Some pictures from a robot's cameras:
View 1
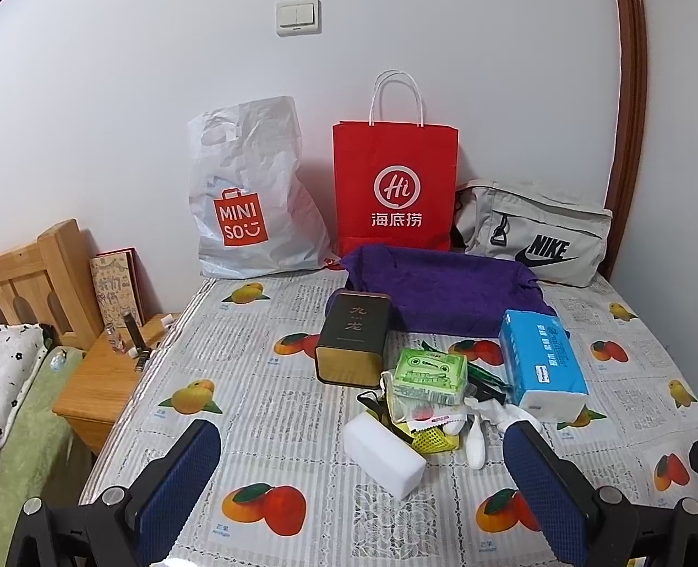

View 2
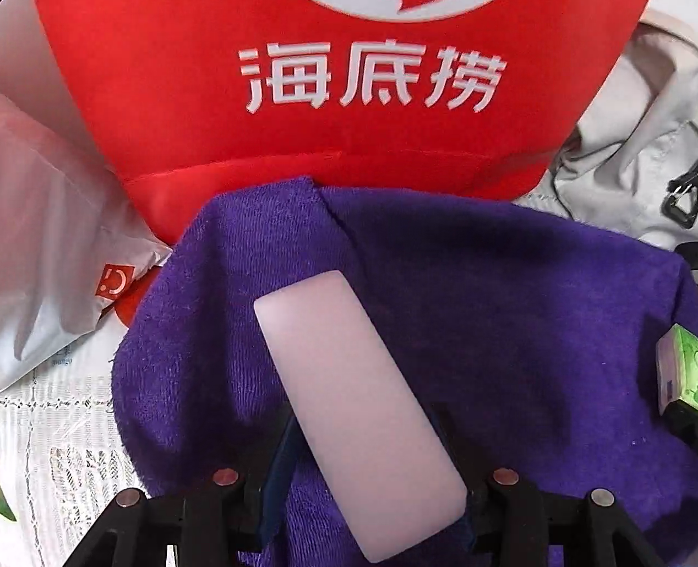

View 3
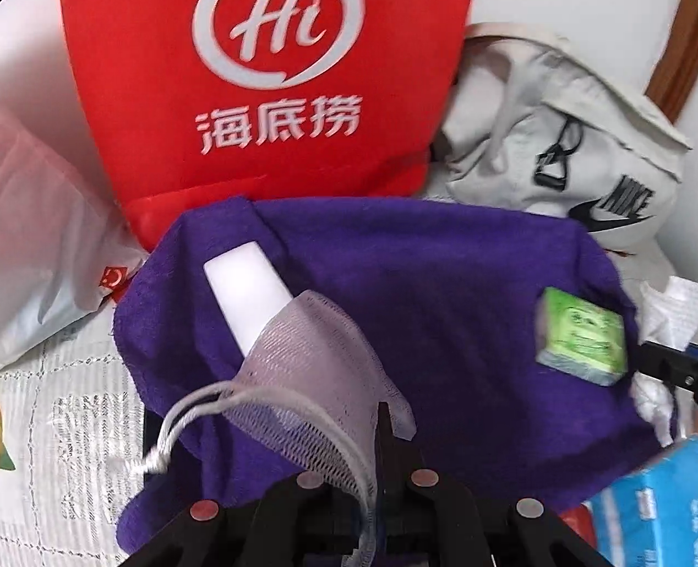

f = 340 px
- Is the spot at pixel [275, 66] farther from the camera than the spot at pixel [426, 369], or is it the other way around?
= spot at pixel [426, 369]
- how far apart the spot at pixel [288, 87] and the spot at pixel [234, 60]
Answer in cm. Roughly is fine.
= 3
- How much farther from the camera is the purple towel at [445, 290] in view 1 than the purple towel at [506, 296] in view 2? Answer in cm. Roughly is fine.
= 42
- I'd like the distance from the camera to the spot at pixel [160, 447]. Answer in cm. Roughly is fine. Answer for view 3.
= 11
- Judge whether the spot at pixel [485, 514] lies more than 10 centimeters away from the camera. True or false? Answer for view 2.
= false
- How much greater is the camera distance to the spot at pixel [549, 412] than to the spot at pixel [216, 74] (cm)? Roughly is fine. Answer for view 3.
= 3
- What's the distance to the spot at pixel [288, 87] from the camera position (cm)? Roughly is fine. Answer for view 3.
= 16
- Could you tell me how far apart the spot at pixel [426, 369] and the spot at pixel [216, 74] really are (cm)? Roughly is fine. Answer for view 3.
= 20
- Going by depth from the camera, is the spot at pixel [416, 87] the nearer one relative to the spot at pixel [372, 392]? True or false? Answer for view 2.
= false
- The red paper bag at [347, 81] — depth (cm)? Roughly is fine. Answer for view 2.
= 11
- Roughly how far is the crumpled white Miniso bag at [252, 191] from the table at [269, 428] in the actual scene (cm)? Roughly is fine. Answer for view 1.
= 36
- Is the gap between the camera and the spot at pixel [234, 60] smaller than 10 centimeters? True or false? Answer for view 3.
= false
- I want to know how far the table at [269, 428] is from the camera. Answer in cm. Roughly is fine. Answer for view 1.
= 34
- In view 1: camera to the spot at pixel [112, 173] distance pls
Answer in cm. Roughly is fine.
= 68
